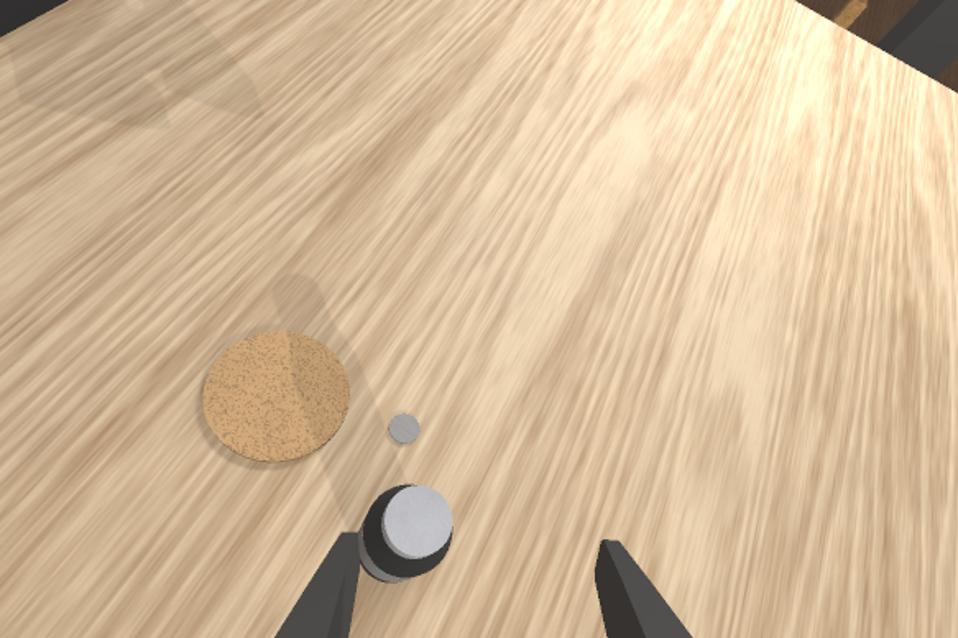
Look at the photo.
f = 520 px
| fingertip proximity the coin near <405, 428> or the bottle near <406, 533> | the bottle |
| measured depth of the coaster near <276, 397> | 32.8 centimeters |
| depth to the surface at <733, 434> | 39.9 centimeters |
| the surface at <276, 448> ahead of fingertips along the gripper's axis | 15.4 centimeters |
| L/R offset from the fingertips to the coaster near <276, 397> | left 11.8 centimeters |
